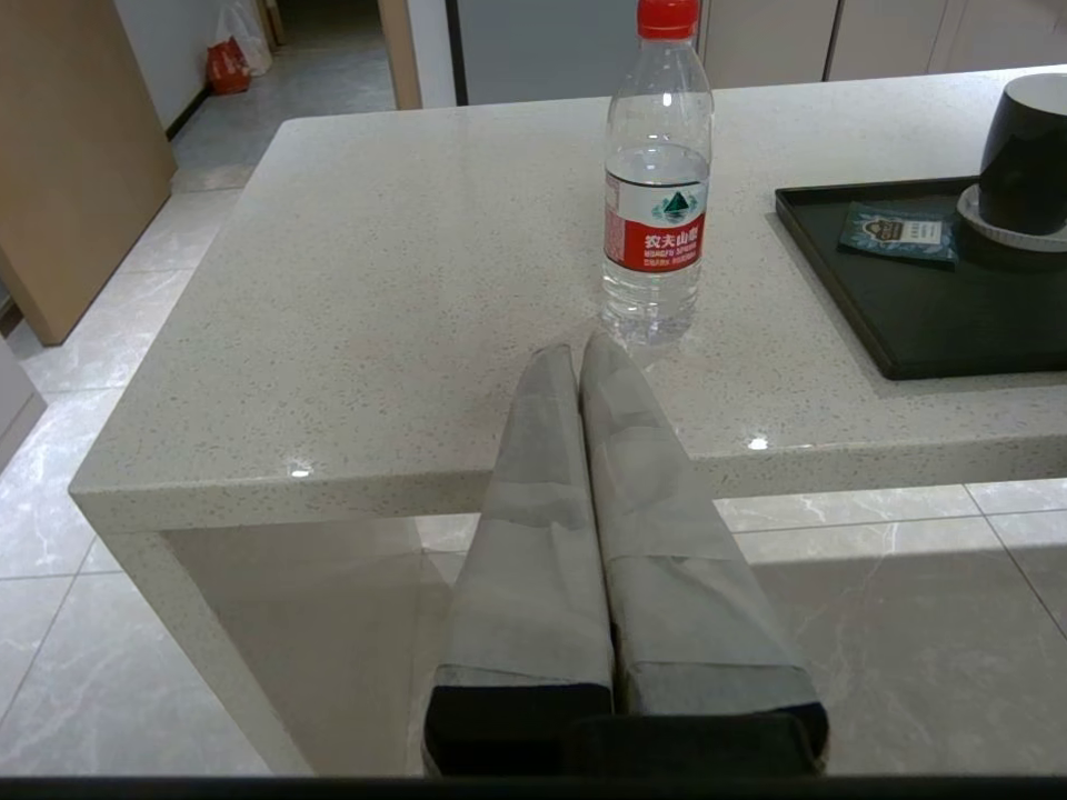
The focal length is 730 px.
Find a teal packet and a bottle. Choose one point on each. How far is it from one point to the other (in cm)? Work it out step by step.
Teal packet: at (896, 235), depth ≈ 58.5 cm
Bottle: at (659, 112), depth ≈ 40.6 cm
Gap in the image plane ≈ 22.8 cm
Depth gap = 58.5 - 40.6 = 17.9 cm
Distance = √(gap in the image plane² + depth gap²) = √(22.8² + 17.9²) = 29.0 cm
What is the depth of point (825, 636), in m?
1.32
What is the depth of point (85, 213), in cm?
240.8
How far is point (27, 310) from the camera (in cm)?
212.0
